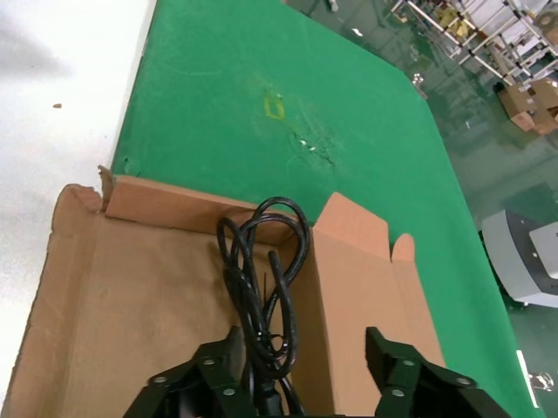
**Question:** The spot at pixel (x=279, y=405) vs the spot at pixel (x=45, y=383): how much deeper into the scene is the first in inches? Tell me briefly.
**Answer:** Roughly 2.1 inches farther from the camera.

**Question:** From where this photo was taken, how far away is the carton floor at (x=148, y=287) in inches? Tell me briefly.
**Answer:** 10.8 inches.

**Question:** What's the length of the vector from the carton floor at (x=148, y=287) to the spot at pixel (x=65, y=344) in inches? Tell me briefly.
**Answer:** Roughly 2.7 inches.

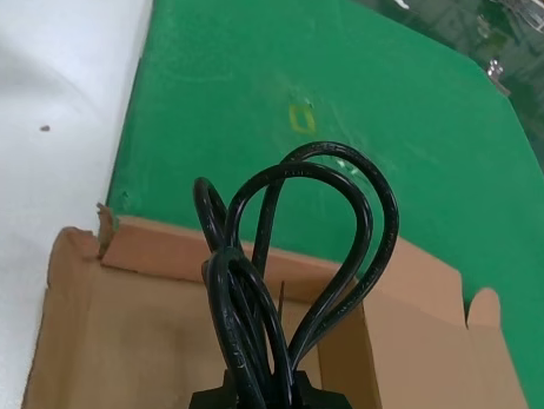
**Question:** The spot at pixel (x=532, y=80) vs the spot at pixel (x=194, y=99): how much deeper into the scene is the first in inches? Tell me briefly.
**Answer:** Roughly 121.0 inches farther from the camera.

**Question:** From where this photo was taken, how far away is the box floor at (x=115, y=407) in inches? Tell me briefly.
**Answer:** 10.2 inches.

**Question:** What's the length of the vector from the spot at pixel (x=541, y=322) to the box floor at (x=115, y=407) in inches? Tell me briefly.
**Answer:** Roughly 18.2 inches.

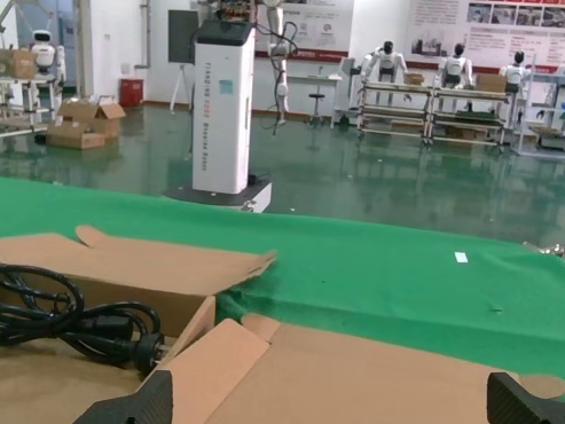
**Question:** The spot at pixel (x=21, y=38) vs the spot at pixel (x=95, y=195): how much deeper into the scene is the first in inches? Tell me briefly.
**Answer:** Roughly 180.0 inches farther from the camera.

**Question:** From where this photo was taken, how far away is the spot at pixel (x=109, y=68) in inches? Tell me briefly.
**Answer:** 260.5 inches.

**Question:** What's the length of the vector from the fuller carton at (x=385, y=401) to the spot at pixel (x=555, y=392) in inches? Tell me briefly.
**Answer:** Roughly 6.0 inches.

